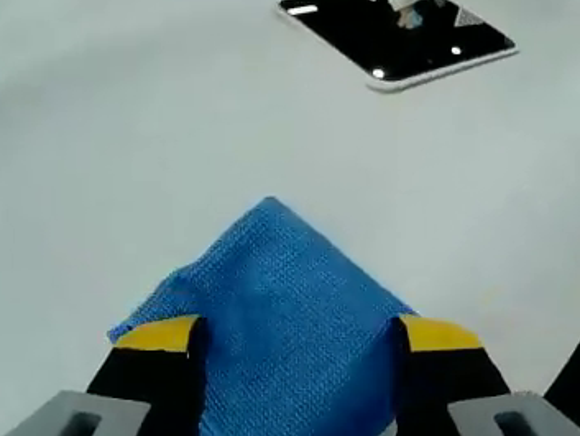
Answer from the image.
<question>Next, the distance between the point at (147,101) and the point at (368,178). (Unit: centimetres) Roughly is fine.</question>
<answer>15 centimetres.</answer>
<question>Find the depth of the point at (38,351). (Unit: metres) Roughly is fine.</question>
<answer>0.12 metres.</answer>
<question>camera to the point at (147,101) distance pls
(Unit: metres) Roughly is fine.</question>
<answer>0.21 metres.</answer>
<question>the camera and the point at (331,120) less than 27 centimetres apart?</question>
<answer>Yes.</answer>
